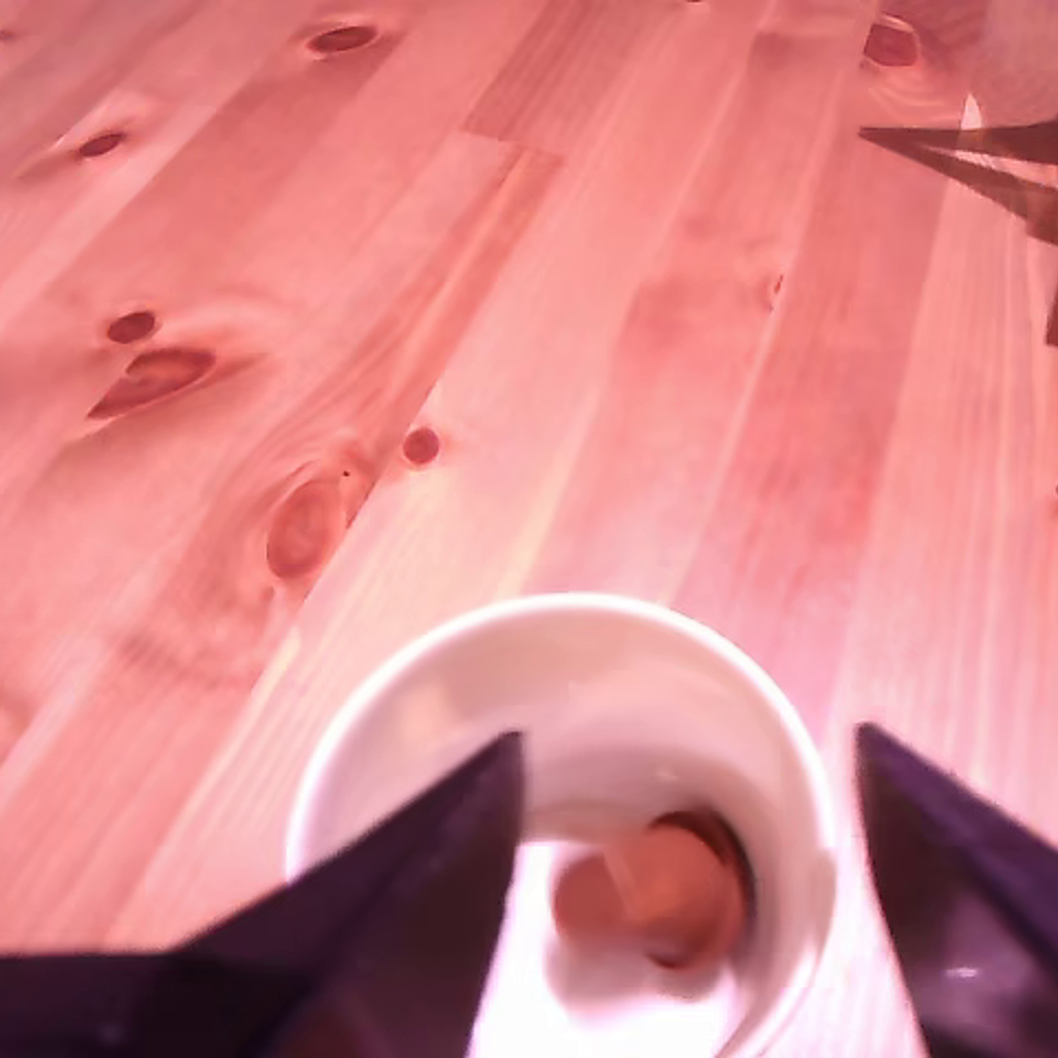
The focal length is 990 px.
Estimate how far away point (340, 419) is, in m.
0.301
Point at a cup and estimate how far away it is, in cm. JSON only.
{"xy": [646, 717], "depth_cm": 19.3}
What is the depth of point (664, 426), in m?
0.304
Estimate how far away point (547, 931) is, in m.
0.217
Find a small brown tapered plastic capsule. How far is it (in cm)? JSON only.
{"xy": [666, 891], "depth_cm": 19.9}
